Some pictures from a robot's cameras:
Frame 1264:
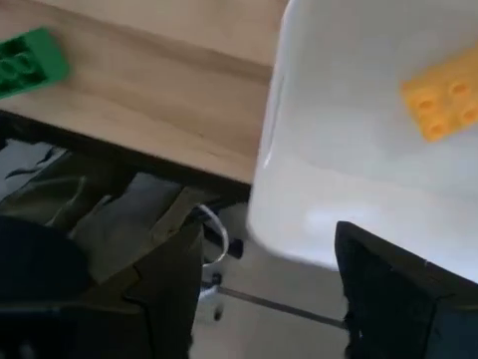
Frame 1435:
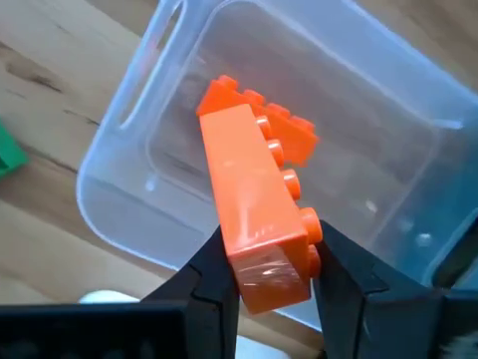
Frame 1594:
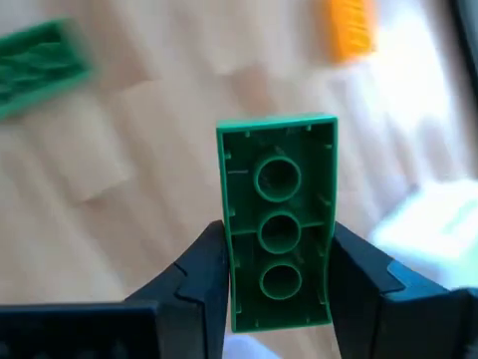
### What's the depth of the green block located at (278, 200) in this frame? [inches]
3 inches.

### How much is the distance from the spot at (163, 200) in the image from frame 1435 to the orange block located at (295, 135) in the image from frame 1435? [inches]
4 inches.

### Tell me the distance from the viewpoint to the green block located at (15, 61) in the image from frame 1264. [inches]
8 inches.

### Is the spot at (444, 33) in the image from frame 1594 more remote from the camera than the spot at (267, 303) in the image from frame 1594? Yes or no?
Yes.

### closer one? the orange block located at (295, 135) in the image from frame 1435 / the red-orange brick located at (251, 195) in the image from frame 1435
The red-orange brick.

